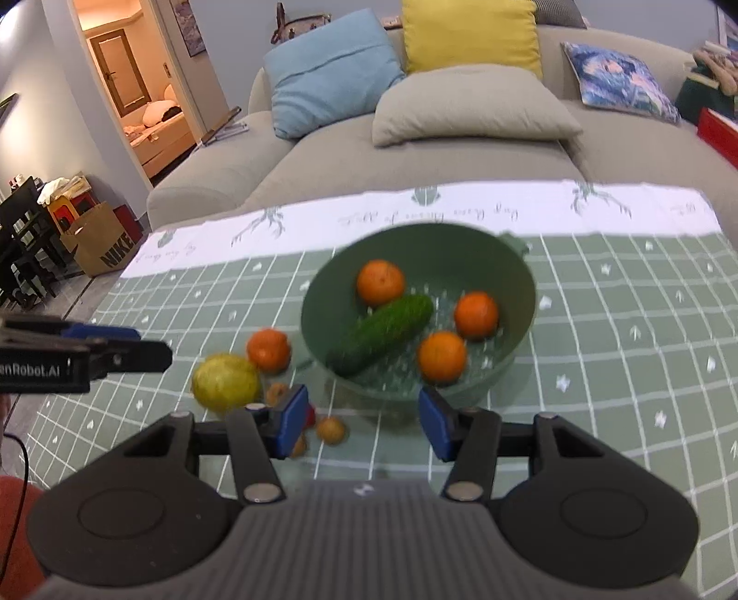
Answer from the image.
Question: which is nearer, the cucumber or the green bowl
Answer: the cucumber

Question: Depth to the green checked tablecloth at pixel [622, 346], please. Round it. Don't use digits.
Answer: twenty-seven centimetres

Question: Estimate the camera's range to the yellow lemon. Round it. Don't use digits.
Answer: twenty-nine centimetres

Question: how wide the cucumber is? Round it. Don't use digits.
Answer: three centimetres

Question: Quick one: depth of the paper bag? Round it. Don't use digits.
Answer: one hundred fifty-two centimetres

